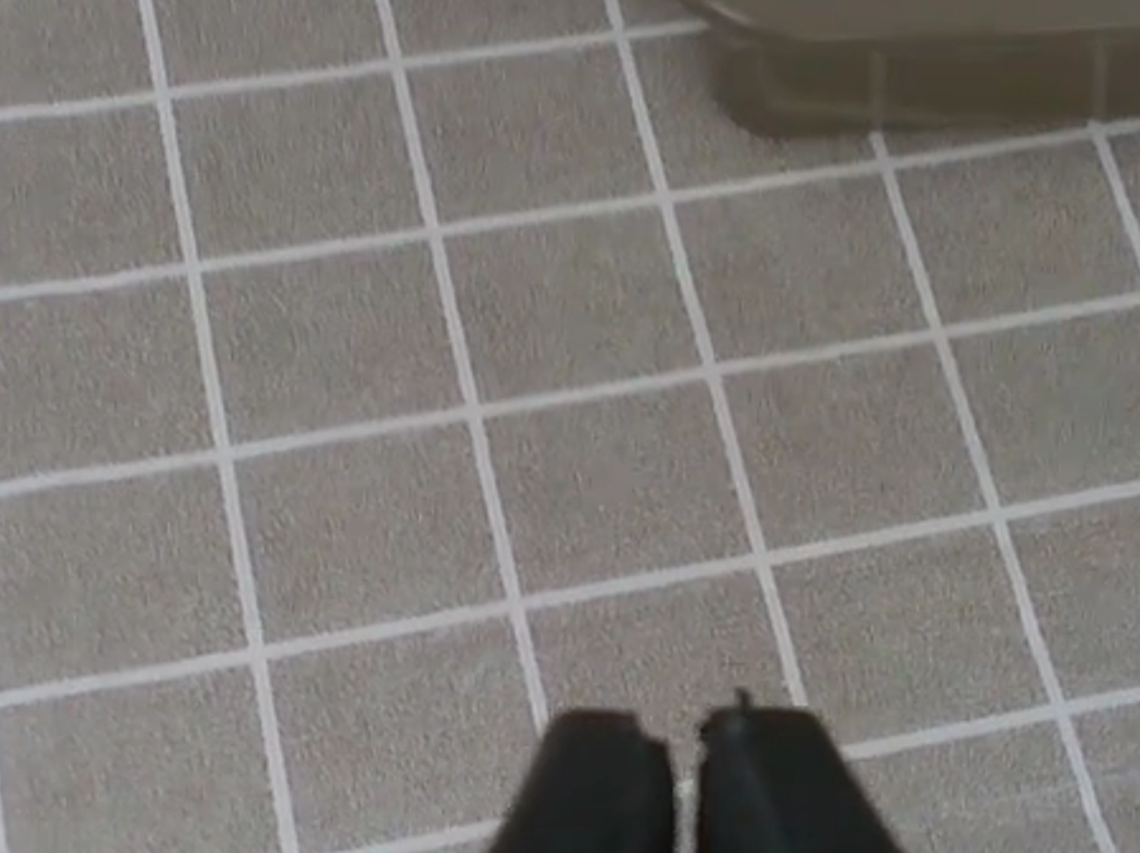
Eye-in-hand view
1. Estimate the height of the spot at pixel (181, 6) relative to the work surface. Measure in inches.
0.0
